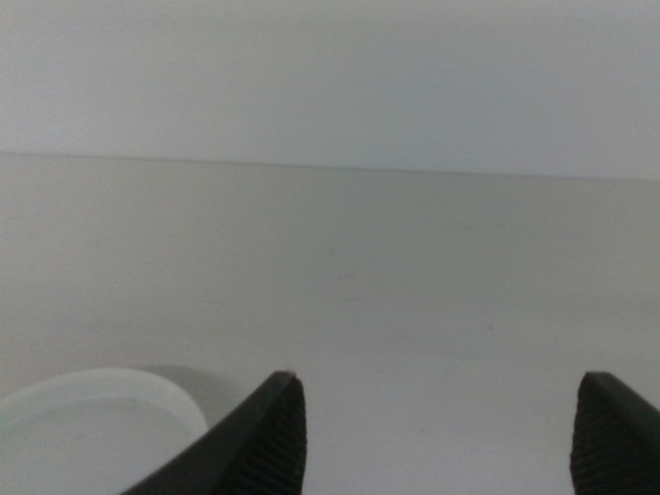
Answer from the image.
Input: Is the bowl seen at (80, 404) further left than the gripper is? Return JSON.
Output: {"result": true}
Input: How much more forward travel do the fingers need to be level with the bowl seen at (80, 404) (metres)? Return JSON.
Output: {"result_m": 0.272}
